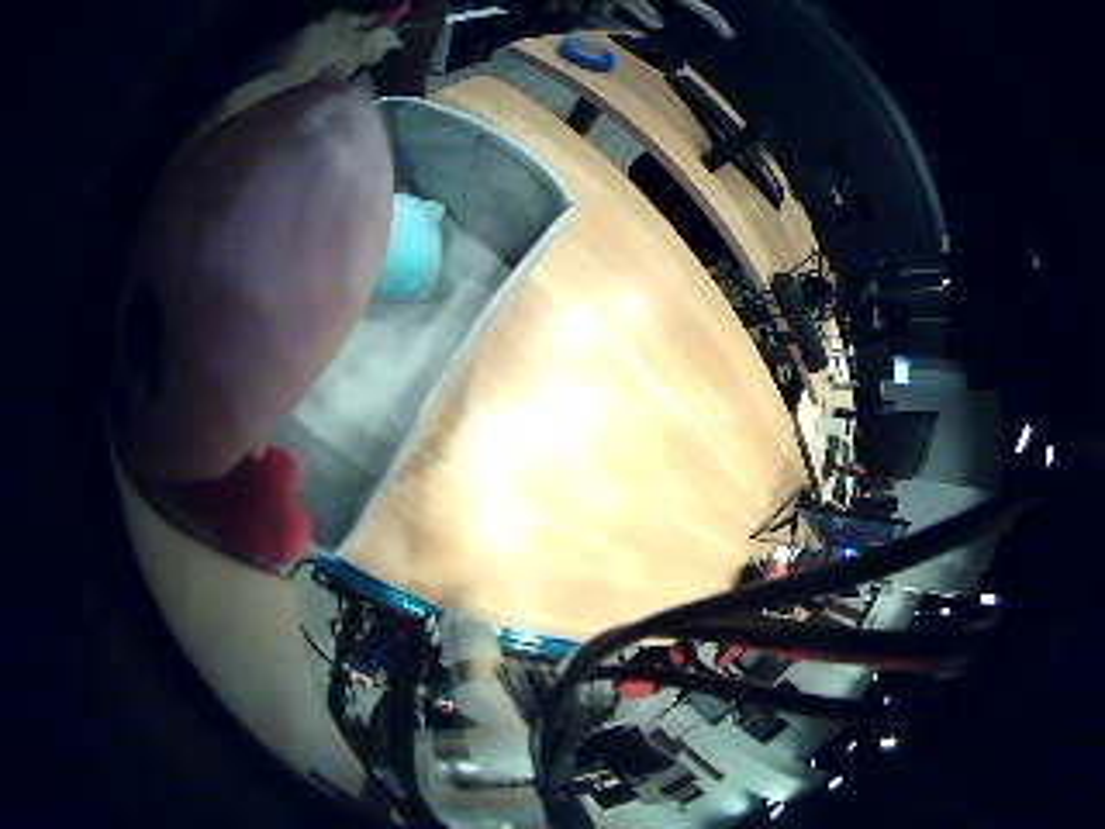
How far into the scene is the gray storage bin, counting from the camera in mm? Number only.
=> 233
